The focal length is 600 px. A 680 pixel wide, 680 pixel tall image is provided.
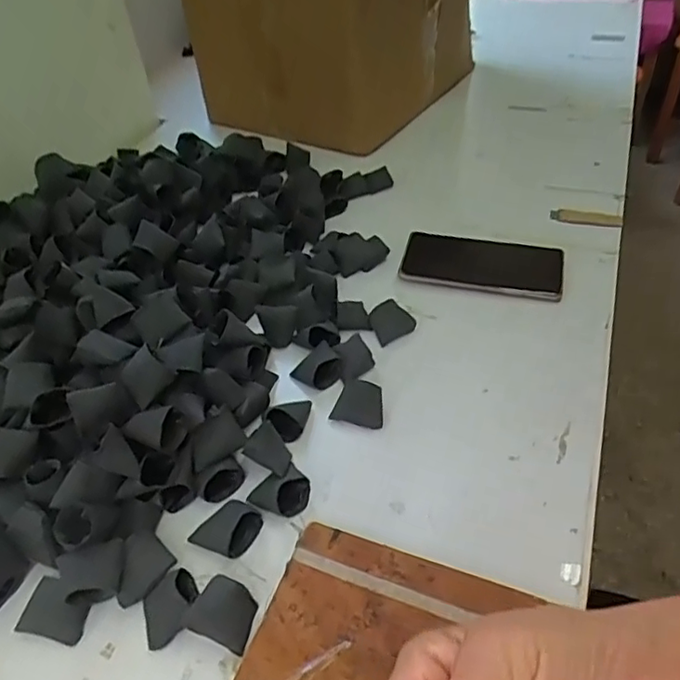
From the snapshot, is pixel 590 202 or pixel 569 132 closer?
pixel 590 202

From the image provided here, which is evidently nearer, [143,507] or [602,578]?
[143,507]

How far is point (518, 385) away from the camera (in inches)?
20.33

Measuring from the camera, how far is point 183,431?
17.33 inches

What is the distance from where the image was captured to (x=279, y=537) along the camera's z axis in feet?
1.39

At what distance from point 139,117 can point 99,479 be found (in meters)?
0.73

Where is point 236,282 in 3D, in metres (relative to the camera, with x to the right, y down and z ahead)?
(-0.103, -0.057, 0.597)

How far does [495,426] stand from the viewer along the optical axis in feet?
1.61

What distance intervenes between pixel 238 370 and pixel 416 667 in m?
0.31

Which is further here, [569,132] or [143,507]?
[569,132]

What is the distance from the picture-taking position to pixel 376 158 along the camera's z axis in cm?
77.8

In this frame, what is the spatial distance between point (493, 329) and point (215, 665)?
367mm

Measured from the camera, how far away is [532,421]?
0.48m

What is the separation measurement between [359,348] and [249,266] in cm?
16.4

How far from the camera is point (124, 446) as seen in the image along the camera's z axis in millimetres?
412

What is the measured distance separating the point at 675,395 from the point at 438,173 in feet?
3.17

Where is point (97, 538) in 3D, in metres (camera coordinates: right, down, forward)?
(-0.160, 0.130, 0.393)

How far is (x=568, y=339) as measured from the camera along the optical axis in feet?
1.80

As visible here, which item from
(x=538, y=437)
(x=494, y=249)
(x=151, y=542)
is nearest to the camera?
(x=151, y=542)

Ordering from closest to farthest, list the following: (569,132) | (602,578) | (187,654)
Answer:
1. (187,654)
2. (569,132)
3. (602,578)

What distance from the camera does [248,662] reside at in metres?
0.36

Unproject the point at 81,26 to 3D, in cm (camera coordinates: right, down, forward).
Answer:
(-38.2, -46.3, 88.4)

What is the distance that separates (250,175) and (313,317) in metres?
0.28
